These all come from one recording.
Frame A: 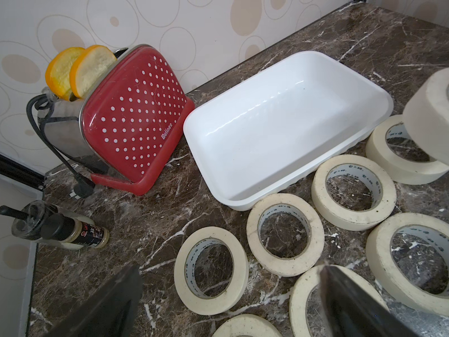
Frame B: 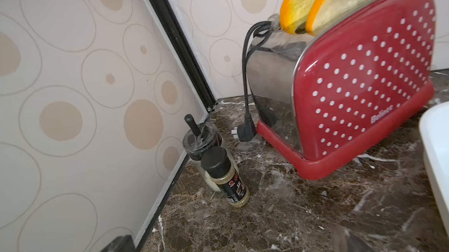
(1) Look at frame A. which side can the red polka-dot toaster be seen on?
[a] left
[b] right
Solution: a
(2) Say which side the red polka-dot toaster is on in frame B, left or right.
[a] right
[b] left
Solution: a
